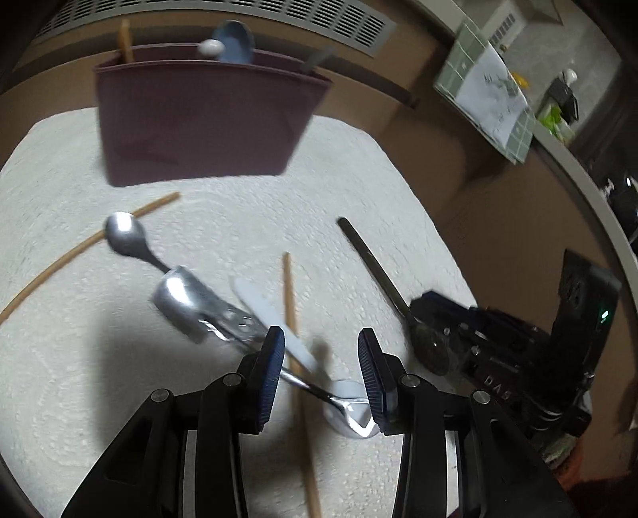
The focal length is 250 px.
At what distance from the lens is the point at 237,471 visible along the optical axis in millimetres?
43

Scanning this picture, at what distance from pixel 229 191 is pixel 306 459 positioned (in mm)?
204

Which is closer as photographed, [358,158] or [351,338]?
[351,338]

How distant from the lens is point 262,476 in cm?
9.4

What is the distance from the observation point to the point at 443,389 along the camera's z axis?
0.564ft

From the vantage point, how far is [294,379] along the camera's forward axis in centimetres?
13.3

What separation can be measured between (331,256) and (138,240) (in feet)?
0.488

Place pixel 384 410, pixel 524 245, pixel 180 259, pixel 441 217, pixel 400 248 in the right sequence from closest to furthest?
pixel 384 410 → pixel 180 259 → pixel 400 248 → pixel 524 245 → pixel 441 217

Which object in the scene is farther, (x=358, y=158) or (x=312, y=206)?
(x=358, y=158)

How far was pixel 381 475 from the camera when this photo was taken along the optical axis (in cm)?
11.6

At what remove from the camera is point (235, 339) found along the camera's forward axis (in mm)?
132

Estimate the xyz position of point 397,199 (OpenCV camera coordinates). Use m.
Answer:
(0.101, -0.091, 0.300)

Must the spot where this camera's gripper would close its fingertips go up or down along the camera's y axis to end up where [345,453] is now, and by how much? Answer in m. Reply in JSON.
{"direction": "down", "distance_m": 0.078}

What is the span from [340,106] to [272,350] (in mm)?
405

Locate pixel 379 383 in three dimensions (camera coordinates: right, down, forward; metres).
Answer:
(0.021, 0.040, 0.079)

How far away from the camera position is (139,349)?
103 millimetres

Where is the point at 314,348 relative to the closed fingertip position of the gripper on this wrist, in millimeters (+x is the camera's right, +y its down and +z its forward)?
(-3, 15, 20)

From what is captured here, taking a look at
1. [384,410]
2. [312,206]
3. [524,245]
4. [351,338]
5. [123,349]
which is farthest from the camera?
[524,245]

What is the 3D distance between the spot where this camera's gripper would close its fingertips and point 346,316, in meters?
0.048

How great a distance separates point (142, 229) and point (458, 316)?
239 millimetres

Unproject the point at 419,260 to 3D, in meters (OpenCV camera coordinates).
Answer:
(0.108, -0.010, 0.252)

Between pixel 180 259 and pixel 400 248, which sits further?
pixel 400 248

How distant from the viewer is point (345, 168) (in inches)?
11.30

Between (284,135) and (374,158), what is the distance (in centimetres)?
19.9

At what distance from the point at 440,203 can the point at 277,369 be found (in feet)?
2.594

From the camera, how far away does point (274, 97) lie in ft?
0.484

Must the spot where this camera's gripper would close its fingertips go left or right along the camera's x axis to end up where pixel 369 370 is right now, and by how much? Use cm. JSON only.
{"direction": "right", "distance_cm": 2.1}
